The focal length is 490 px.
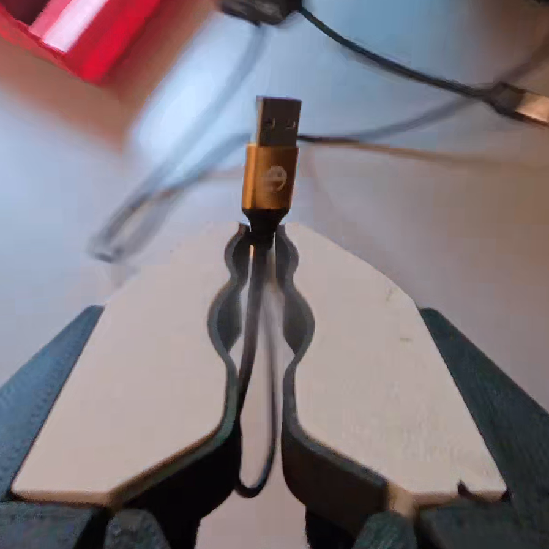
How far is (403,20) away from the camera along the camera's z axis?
12.61 inches

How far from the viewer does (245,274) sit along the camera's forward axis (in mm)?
123

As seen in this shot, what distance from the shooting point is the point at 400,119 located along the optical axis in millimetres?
303

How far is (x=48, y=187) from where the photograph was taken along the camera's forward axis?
370 mm

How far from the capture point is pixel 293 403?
7.7cm

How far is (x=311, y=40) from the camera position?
338mm

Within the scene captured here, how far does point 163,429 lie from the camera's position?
72mm

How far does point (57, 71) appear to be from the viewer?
0.402 m
